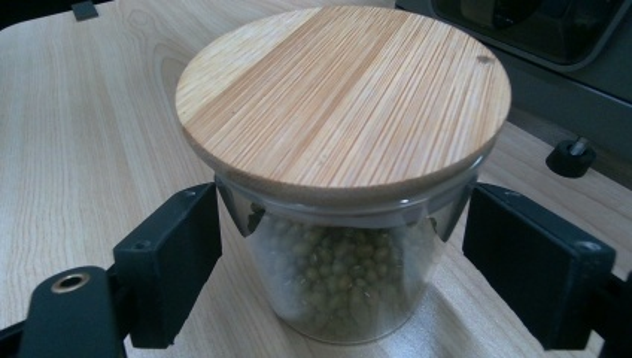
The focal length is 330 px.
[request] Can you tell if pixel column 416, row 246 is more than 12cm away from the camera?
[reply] no
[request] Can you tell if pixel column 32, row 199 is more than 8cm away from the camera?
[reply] yes
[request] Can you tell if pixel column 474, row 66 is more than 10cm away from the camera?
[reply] no
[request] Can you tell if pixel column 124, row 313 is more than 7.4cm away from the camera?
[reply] no
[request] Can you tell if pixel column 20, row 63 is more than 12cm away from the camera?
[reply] yes
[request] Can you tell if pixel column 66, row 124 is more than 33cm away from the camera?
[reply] no
